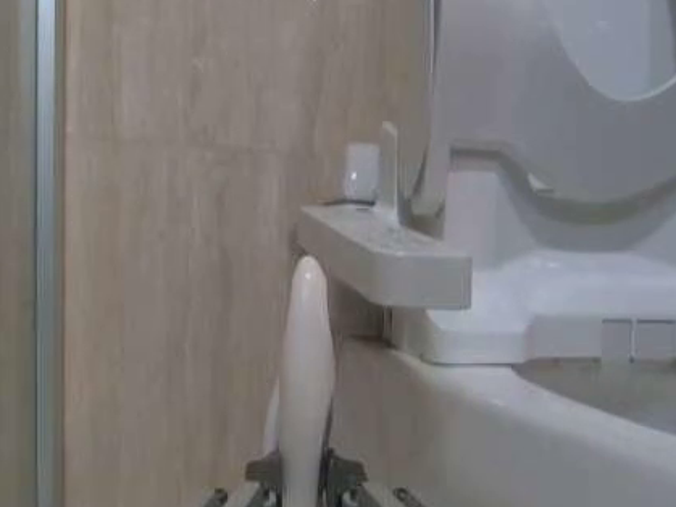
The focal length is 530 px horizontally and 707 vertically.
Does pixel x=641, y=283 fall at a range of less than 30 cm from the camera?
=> no
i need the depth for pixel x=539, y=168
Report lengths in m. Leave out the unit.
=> 0.514
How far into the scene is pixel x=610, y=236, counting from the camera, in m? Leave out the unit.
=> 0.554
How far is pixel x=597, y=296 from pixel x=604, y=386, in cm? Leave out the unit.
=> 6.2
